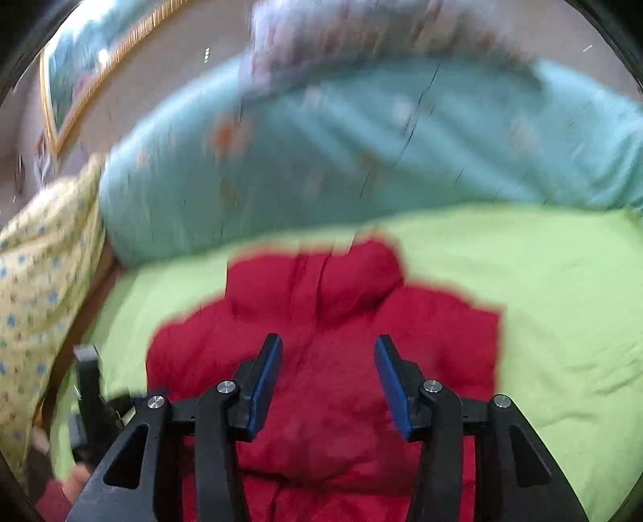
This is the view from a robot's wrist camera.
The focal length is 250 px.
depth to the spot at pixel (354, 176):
38.5 cm.
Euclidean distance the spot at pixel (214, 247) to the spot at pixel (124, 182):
32.2 cm.
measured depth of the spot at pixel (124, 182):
44.0 cm.
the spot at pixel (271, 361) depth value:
9.3 cm.
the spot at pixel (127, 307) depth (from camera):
50.8 cm.
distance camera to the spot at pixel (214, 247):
51.7 cm.
